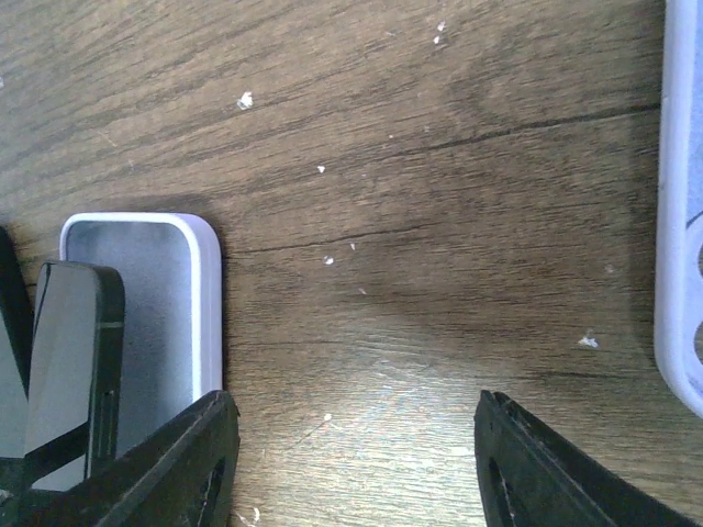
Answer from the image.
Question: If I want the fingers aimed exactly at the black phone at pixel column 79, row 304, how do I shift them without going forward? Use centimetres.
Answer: 8.7 left, 0.3 up

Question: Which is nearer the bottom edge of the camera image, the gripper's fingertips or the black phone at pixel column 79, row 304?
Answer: the gripper's fingertips

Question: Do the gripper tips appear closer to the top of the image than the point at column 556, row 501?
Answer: yes

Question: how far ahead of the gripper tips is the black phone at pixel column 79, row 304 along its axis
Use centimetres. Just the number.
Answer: 4.3

